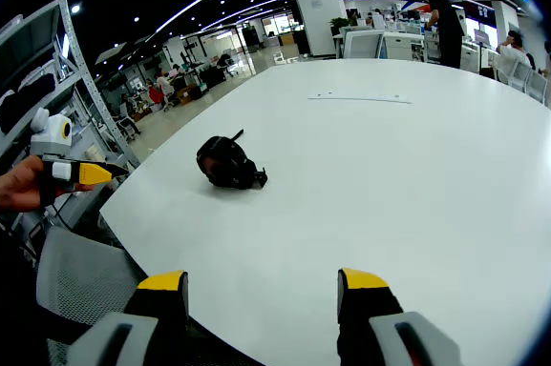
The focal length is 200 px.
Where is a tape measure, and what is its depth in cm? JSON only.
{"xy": [228, 164], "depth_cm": 30.4}
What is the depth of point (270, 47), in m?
5.12
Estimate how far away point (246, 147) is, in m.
0.44
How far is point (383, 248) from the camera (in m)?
0.19
